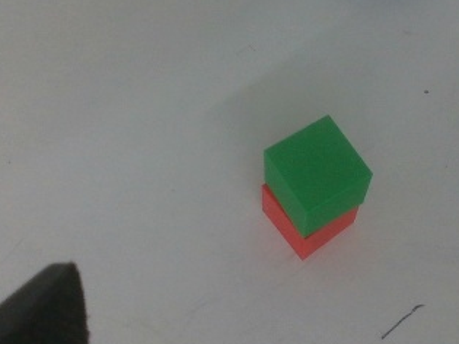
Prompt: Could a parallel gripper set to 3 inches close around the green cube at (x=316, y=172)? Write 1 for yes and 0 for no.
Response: 1

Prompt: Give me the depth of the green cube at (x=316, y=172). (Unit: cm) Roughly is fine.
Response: Around 40 centimetres.

